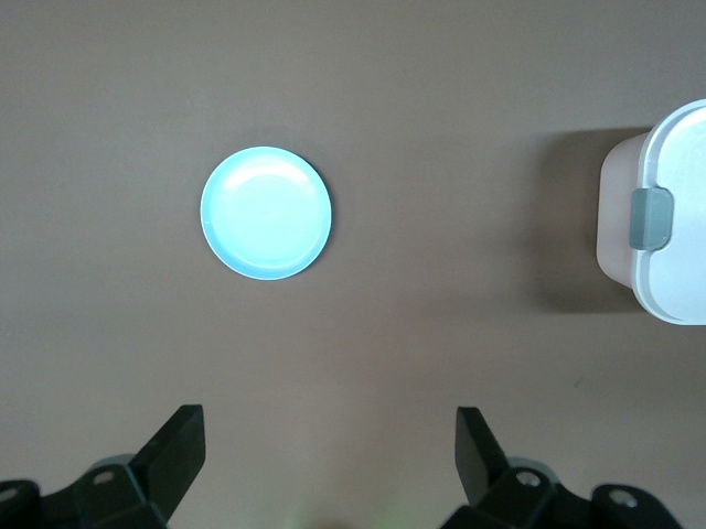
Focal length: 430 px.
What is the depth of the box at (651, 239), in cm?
45.8
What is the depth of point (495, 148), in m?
0.580
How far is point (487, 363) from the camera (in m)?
0.636
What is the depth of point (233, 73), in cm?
57.8
